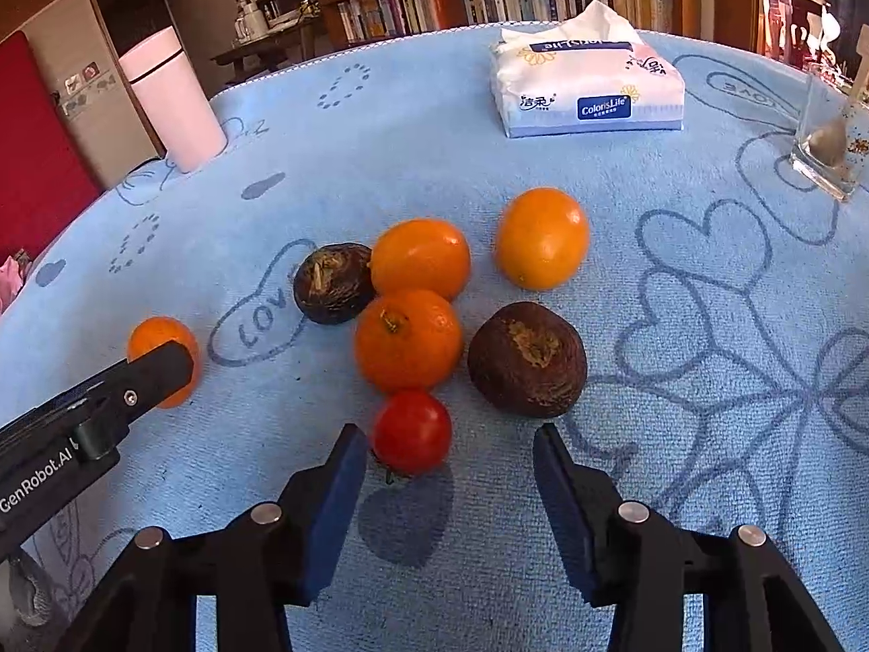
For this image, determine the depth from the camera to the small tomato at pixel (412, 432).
approx. 123 millimeters
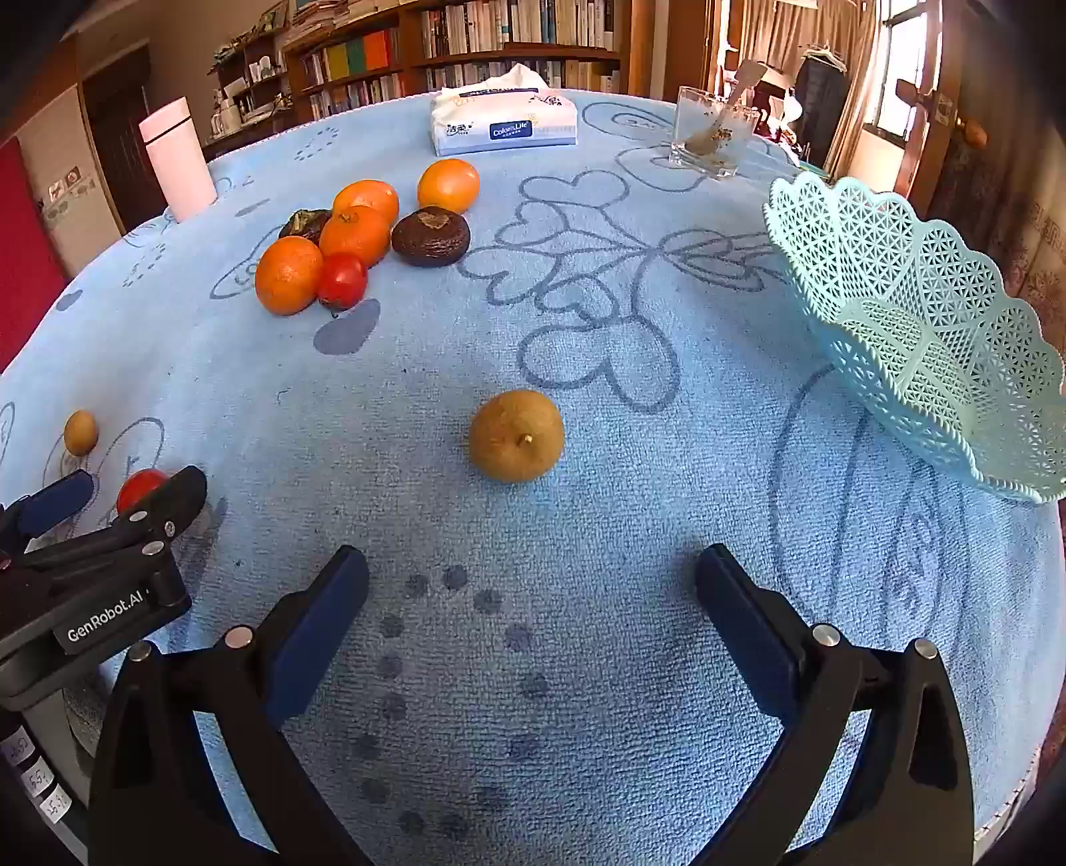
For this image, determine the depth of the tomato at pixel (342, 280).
approx. 162 millimeters
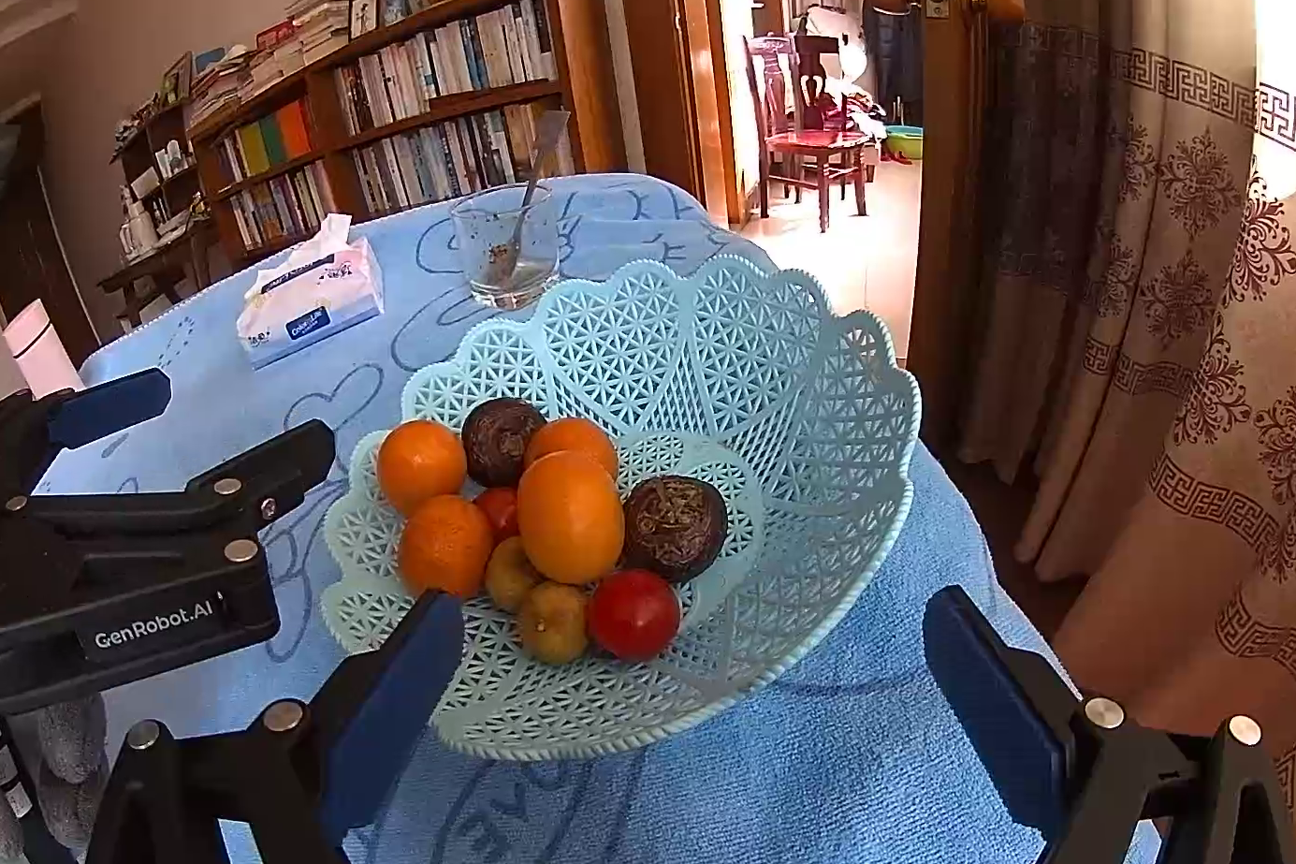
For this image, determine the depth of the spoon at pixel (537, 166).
approx. 377 millimeters
